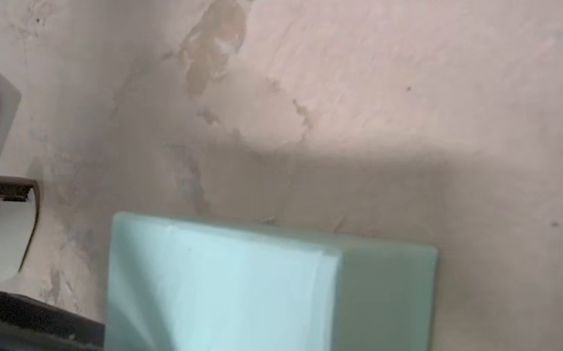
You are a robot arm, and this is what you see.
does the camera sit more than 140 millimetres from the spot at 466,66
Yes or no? no
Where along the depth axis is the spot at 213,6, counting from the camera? 18 centimetres
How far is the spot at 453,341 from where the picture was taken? 10 centimetres
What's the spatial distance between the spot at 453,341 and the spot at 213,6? 14 centimetres
